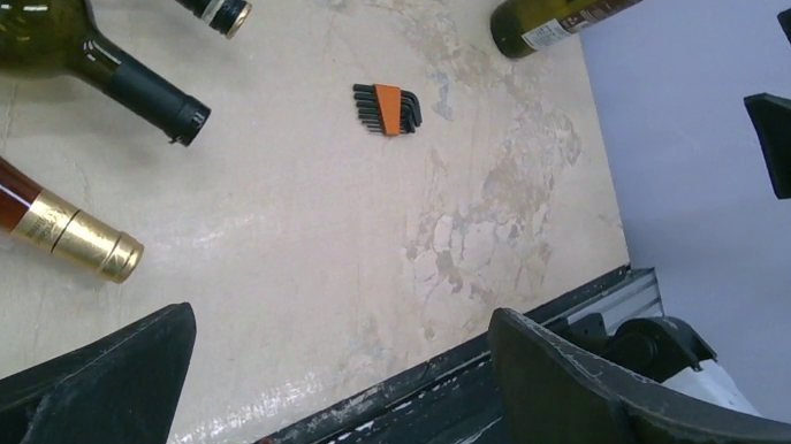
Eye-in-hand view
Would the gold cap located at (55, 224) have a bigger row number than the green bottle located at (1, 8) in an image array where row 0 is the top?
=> Yes
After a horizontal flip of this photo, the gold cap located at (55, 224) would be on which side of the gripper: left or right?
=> Right
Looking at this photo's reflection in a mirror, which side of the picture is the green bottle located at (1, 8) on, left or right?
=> Right
